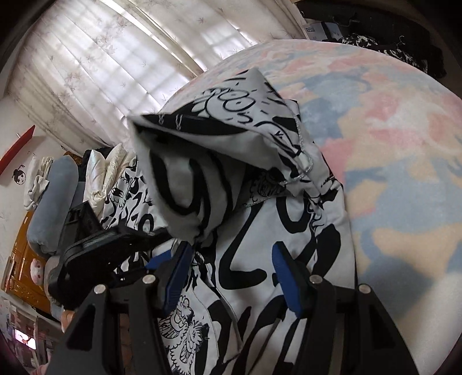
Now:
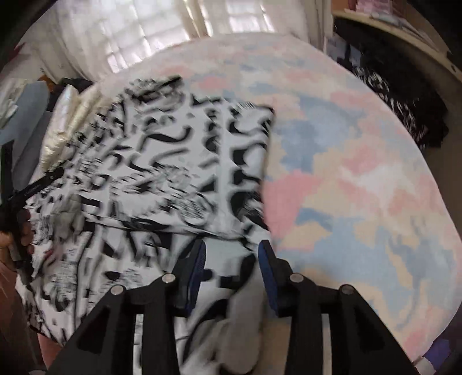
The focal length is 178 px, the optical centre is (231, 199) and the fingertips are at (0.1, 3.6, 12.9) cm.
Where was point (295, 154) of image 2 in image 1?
[320, 128]
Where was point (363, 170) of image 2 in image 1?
[388, 112]
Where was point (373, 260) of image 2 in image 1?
[442, 193]
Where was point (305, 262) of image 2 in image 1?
[374, 225]
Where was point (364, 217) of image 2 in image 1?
[413, 154]
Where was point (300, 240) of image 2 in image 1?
[357, 203]
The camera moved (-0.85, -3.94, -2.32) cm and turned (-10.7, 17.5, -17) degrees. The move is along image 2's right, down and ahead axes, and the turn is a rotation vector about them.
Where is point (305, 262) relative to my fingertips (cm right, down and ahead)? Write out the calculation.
Match in image 1: (374, 225)
Lens distortion: too large to triangulate
Estimated depth ≈ 16.1 cm
Right of the camera ≈ 7.5 cm
Down from the camera ≈ 6.5 cm
From the fingertips = (right, down, depth) - fingertips = (7.5, 6.5, 16.1) - (0.1, 3.6, 12.9) = (7.4, 2.9, 3.2) cm
Between the fingers? no
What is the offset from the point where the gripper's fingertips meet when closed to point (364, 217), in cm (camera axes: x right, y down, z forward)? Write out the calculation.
Match in image 1: (413, 154)
Lens distortion: noticeable, but triangulation still works here
Without the rotation = (413, 154) rotated by (10.7, -17.5, 17) degrees = (338, 170)
Shift in y = 170 - 217 = -47 px
Pixels from centre = 170 - 199 = -29 px
Depth = (focal length × move down - pixels from centre × move ahead) / shift = (178 × (-3.94) - (-29) × (-2.32)) / (-47) = (-701.32 - 67.28) / (-47) = -768.6 / (-47) = 16.4 cm
Right of the camera ≈ 15.6 cm
Down from the camera ≈ 2.1 cm
From the fingertips = (right, down, depth) - fingertips = (15.6, 2.1, 16.4) - (0.1, 3.6, 12.9) = (15.5, -1.5, 3.5) cm
Between the fingers? no
